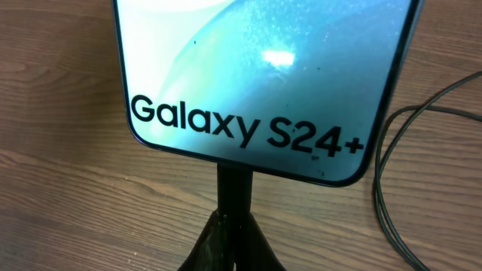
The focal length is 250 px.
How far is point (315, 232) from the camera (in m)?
0.27
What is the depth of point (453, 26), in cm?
29.6
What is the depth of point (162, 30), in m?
0.06
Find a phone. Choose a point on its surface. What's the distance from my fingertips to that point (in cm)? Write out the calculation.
Where the fingertips would meet: at (238, 224), depth ~ 9.5 cm
Phone: at (260, 76), depth ~ 6.2 cm
Ahead = object depth - fingertip depth = 6.2 - 9.5 = -3.3 cm
Right of the fingertips ~ 0.6 cm
Down from the fingertips ~ -5.0 cm
Total distance = sqrt(ahead**2 + right**2 + down**2) = sqrt((-3.3)**2 + 0.6**2 + (-5.0)**2) = 6.0 cm
